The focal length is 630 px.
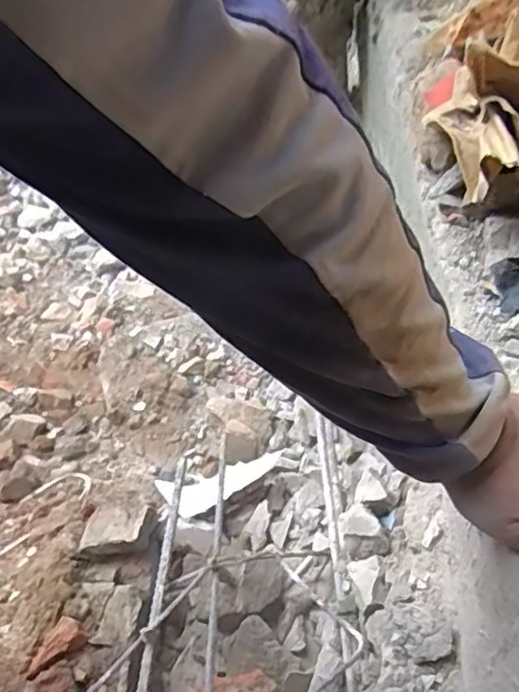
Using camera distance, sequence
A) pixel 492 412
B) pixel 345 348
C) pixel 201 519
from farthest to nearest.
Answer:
pixel 201 519
pixel 492 412
pixel 345 348

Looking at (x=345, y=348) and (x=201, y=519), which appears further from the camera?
(x=201, y=519)

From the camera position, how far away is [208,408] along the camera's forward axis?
1289 mm

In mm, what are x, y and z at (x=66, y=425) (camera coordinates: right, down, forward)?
(-376, 172, 1330)

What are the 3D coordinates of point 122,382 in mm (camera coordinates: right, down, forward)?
(-271, 86, 1358)

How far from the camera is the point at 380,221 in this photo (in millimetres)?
262

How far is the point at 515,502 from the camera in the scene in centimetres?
34.1

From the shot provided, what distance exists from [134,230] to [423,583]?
50.3 centimetres

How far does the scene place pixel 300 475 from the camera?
3.702ft

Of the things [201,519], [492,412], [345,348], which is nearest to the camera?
[345,348]

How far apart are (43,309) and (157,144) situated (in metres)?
1.423

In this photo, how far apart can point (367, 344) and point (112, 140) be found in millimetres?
138

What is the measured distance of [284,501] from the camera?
1.117 meters

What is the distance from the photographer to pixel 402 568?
2.067 ft

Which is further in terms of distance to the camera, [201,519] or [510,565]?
[201,519]

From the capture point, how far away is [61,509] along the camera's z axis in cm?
112.1

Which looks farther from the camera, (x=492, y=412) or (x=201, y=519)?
(x=201, y=519)

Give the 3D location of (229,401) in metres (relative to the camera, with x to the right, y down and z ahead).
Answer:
(-0.051, 0.120, 1.285)

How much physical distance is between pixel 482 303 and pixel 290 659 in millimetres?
581

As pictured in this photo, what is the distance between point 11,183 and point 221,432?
105.3cm

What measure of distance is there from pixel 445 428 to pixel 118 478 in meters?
0.962

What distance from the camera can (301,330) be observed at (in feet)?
0.900

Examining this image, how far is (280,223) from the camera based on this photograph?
24.2 cm
